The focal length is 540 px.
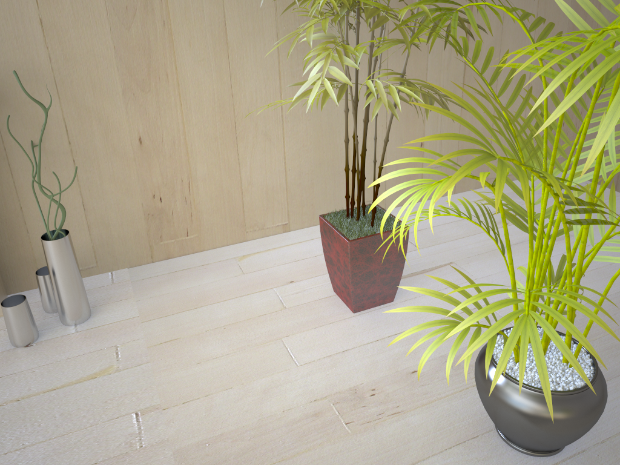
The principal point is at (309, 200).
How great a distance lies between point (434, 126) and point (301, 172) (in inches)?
24.4

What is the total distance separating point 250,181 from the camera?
2.01m

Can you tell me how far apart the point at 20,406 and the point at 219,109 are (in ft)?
3.50

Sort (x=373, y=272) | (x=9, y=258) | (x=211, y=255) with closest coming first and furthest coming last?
(x=373, y=272)
(x=9, y=258)
(x=211, y=255)

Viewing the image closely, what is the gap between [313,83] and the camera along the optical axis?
4.58 ft

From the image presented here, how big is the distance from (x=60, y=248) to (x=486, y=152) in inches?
49.8

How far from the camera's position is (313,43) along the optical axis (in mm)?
1921

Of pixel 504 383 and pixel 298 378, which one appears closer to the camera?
pixel 504 383

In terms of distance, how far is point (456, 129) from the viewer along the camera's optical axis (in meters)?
2.32

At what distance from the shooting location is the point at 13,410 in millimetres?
1314

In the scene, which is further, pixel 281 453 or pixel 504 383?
pixel 281 453

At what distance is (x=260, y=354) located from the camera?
147 centimetres

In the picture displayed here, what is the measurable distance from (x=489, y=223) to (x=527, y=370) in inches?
45.1

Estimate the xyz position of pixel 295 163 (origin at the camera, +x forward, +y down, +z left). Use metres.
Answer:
(2.06, -0.14, 0.05)

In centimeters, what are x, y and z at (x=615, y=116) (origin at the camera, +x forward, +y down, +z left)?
(52, -8, -30)

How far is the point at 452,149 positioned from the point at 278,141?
82cm

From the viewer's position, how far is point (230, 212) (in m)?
2.02

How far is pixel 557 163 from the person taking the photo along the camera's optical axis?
1047 mm

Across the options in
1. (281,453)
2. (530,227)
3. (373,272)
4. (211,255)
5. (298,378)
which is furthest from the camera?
(211,255)

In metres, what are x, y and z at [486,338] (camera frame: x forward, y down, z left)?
(0.85, 0.22, -0.28)

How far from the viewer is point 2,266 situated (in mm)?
1760

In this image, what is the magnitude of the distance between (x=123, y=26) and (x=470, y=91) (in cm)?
140

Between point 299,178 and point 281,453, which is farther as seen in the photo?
point 299,178
